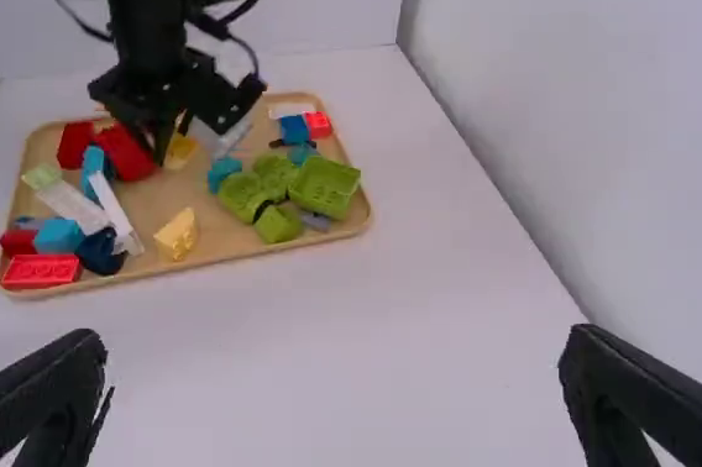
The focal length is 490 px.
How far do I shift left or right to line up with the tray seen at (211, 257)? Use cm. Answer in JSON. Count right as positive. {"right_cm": -12.4}
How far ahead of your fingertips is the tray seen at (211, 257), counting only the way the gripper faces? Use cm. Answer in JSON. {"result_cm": 33.3}
